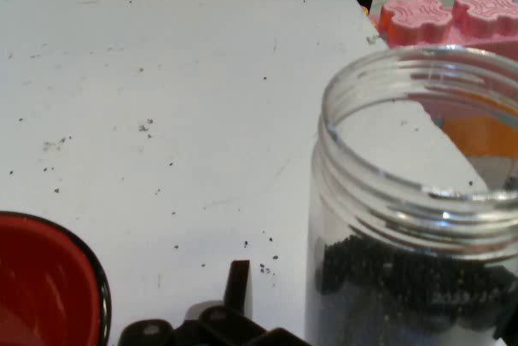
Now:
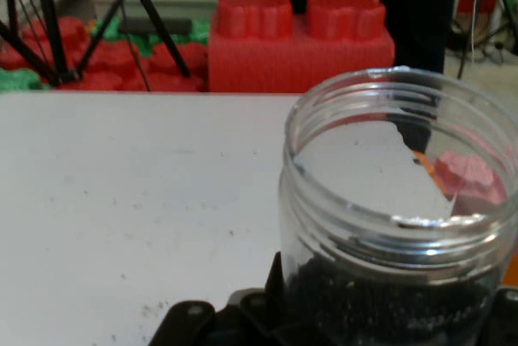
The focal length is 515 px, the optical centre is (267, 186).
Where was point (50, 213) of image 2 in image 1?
out of view
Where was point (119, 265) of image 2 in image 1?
[18, 111]
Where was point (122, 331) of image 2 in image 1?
[22, 169]
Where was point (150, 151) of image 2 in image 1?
[49, 7]
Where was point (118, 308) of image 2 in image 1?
[17, 149]
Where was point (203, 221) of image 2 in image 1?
[110, 64]
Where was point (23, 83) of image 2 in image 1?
out of view
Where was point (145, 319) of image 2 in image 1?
[48, 156]
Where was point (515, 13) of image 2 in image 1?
out of view
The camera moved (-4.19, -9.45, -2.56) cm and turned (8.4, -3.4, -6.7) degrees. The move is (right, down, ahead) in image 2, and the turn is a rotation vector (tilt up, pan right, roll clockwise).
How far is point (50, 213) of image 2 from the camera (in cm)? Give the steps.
Match in image 1: out of view, so can't triangulate
Depth ≈ 54.9 cm
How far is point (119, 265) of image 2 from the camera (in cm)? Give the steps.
Match in image 1: (18, 111)
Lens distortion: small
Without the rotation = (18, 111) rotated by (-8.4, 3.4, 6.7) degrees = (63, 162)
Parallax in y = 162 − 265 = -103 px
Pixels from centre = 162 − 186 = -24 px
Depth = (focal length × move down − pixels from centre × move ahead) / parallax = (515 × (-9.45) − (-24) × (-2.56)) / (-103) = (-4866.75 − 61.44) / (-103) = -4928.19 / (-103) = 47.8 cm
